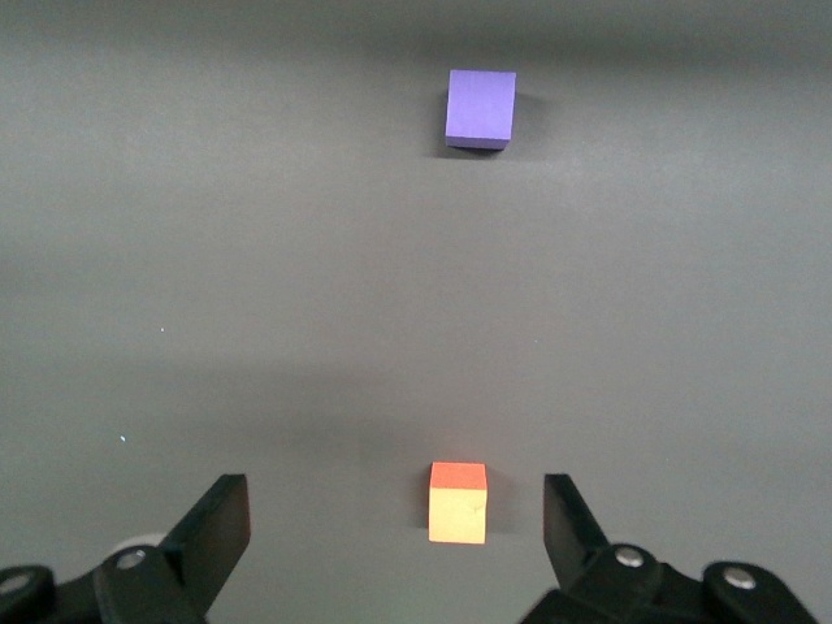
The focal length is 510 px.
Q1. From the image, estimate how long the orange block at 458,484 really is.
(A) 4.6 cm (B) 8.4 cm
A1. B

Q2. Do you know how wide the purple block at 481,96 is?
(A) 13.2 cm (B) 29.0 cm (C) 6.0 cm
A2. C

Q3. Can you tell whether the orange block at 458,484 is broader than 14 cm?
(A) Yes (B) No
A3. B

